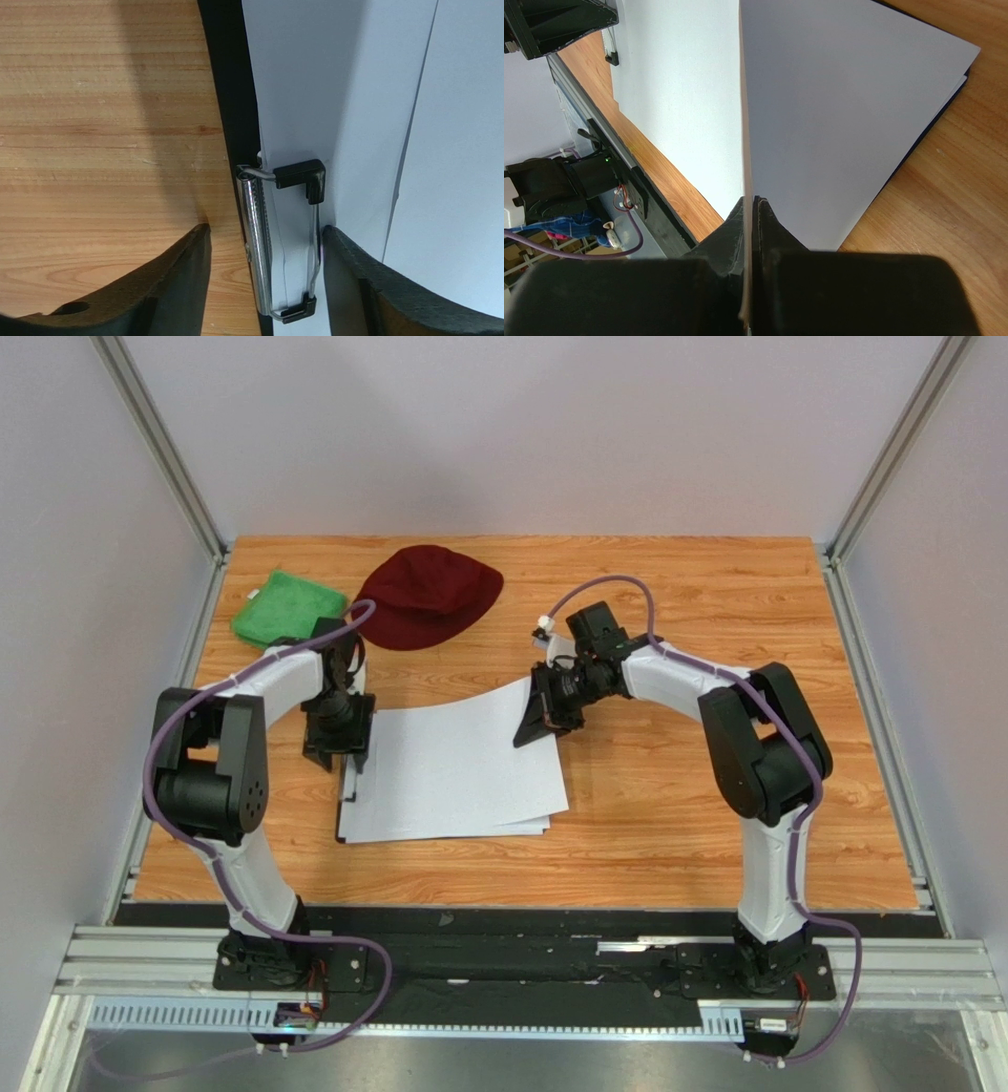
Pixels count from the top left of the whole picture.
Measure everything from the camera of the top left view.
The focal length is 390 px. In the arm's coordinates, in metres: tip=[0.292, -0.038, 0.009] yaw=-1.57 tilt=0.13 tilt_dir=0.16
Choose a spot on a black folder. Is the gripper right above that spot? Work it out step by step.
Black folder: pixel (227, 76)
Going straight down, the gripper lands at: (266, 237)
Error right in the image: about -0.012 m
Error up in the image: about 0.066 m
Image right, in the arm's axes = (cos(yaw), sin(yaw)) = (cos(-1.57), sin(-1.57)) = (0.001, -1.000)
Image up, in the arm's axes = (-sin(yaw), cos(yaw)) = (1.000, 0.001)
Move = error right * image right + error up * image up = -0.012 * (0.001, -1.000) + 0.066 * (1.000, 0.001) = (0.066, 0.012) m
Goal = tip + move = (0.292, -0.038) + (0.066, 0.012) = (0.358, -0.026) m
Length of the move = sqrt(0.066^2 + 0.012^2) = 0.067 m
Lined up (within 0.02 m)? 0.067 >= 0.02, so no
